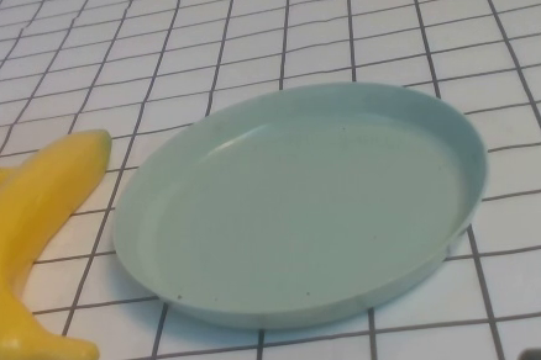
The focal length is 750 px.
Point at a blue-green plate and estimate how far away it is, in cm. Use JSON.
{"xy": [301, 210], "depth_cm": 40.4}
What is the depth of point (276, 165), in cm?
44.1
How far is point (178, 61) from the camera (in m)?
0.589
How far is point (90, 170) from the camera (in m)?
0.459
